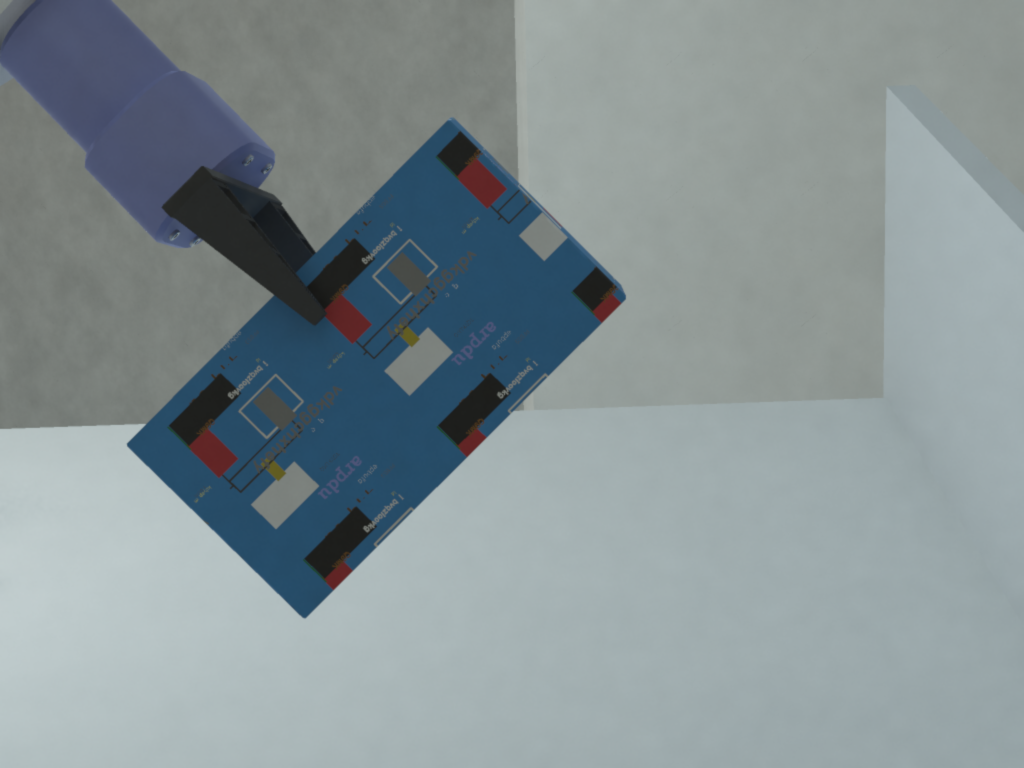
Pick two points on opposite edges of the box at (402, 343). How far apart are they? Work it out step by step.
True span ≈ 17.2 cm
Opposite edges: (215, 531), (541, 205)
Span in pixels = √((541 − 215)² + (531 − 205)²) = 461 px
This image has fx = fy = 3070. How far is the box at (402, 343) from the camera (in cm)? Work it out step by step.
Depth = focal length × true span ÷ span in pixels = 3070 × 17.2 ÷ 461 = 114.5 cm
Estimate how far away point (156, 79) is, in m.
1.155
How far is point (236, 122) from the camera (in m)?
1.169
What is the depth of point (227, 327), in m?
4.374
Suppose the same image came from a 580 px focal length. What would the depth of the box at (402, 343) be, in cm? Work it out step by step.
Depth = focal length × true span ÷ span in pixels = 580 × 17.2 ÷ 461 = 21.6 cm
